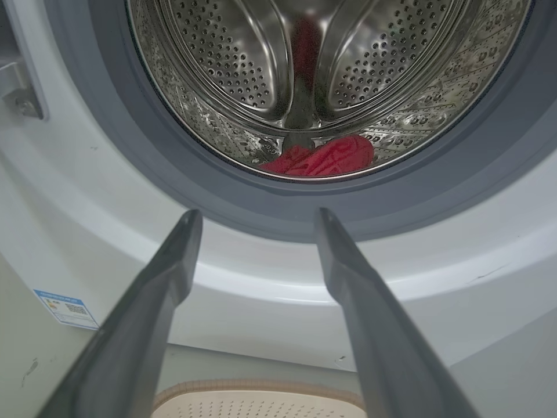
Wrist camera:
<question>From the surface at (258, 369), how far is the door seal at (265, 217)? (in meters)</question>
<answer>roughly 0.330 m</answer>
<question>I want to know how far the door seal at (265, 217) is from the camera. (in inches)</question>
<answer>roughly 10.2 in</answer>
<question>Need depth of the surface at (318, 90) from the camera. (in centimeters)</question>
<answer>roughly 55.6 cm</answer>
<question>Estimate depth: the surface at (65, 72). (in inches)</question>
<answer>roughly 7.0 in</answer>
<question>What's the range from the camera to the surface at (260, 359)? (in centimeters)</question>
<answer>roughly 47.2 cm</answer>
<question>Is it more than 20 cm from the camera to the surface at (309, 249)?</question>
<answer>yes</answer>
